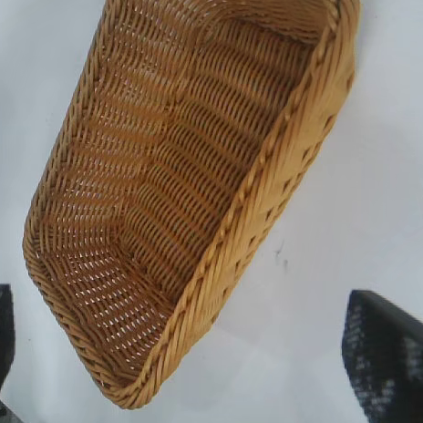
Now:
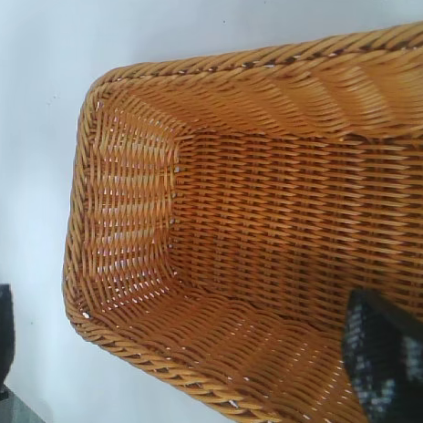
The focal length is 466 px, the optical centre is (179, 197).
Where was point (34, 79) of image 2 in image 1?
[32, 96]
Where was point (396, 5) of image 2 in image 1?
[386, 22]
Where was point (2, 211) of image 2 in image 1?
[0, 227]
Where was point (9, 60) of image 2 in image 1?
[8, 77]
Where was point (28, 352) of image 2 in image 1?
[26, 369]
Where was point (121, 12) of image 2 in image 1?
hidden
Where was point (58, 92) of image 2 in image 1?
[56, 108]
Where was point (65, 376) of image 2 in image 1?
[63, 393]
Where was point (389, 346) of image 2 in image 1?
on the gripper
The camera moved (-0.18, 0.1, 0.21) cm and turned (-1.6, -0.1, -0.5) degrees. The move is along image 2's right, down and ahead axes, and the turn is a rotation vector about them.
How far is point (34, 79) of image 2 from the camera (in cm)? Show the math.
Same point in image 1: (32, 96)
Lens distortion: small
Without the rotation = (32, 96) rotated by (1.6, 0.1, 0.5) degrees = (33, 81)
Shift in y = 81 - 79 = 2 px, too small to triangulate
Depth by eye ≈ 53.8 cm
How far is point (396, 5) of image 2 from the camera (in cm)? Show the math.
Same point in image 1: (386, 22)
Lens distortion: small
Without the rotation = (386, 22) rotated by (1.6, 0.1, 0.5) degrees = (391, 9)
Shift in x = 391 - 396 = -5 px, too small to triangulate
Depth by eye ≈ 27.5 cm
